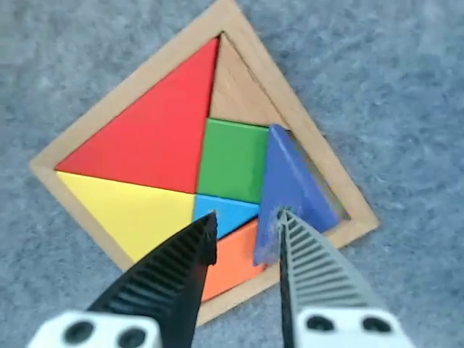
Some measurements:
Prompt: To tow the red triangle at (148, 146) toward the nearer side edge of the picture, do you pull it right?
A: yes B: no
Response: B

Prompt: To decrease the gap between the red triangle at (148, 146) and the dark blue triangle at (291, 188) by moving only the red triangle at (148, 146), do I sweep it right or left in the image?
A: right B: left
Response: A

